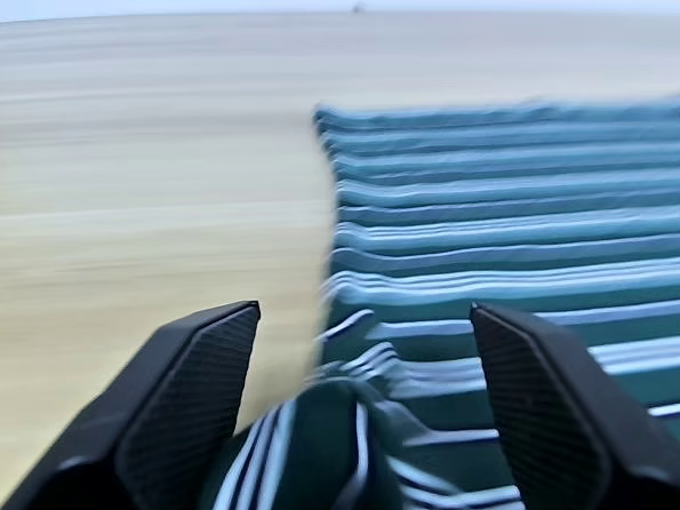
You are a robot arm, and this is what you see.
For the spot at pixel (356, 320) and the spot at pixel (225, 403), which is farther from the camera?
The spot at pixel (356, 320)
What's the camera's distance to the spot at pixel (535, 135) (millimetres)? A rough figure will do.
~247mm
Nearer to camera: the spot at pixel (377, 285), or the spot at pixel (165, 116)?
The spot at pixel (377, 285)
